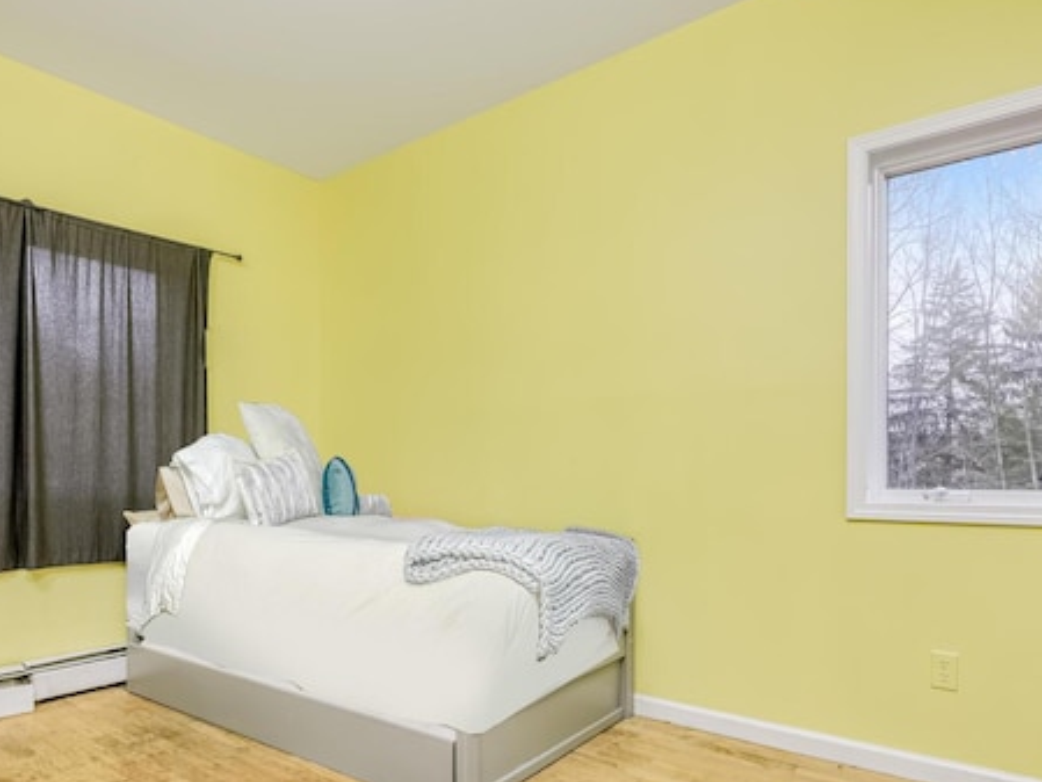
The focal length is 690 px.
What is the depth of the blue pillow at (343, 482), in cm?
309.2
